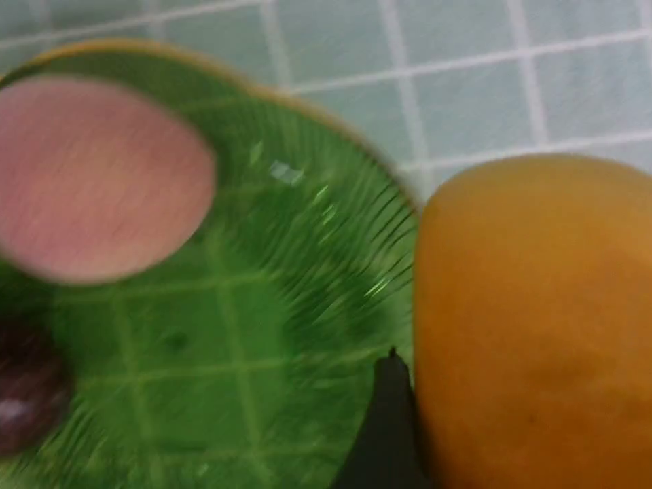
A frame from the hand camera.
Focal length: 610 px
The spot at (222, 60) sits 25.3 cm from the camera.
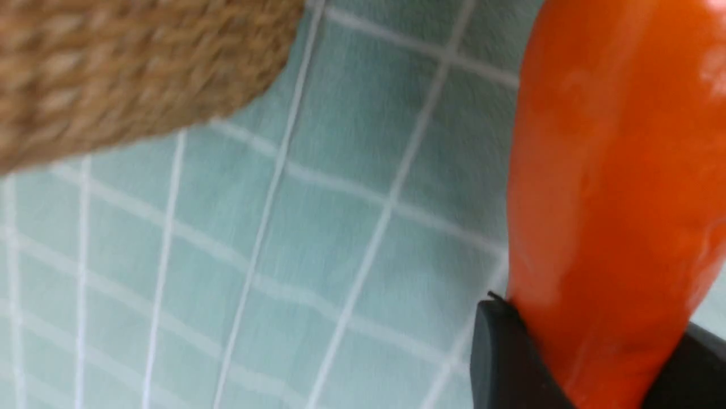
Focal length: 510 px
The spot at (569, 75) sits 7.6 cm from the camera.
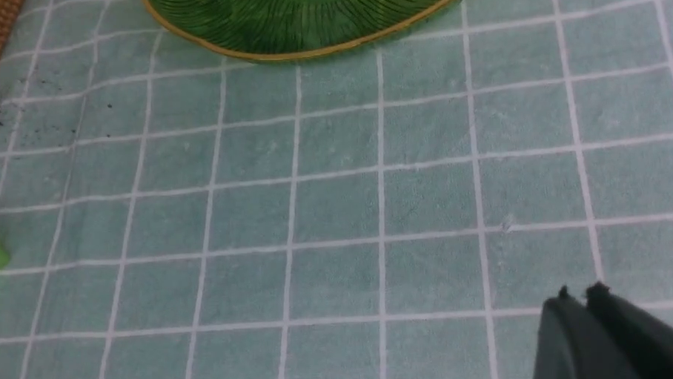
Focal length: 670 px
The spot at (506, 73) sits 35.5 cm from the camera.
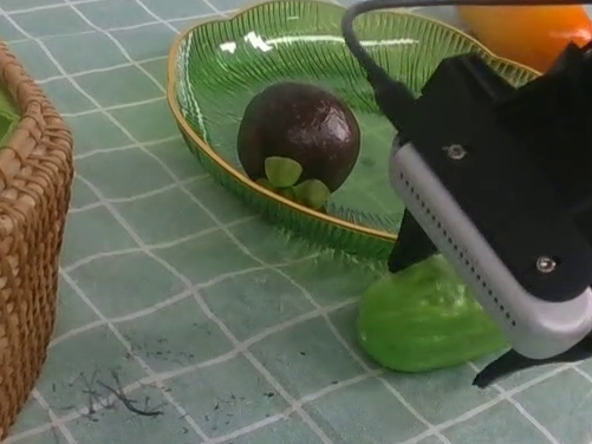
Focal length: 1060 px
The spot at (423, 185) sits 37.8 cm from the camera.
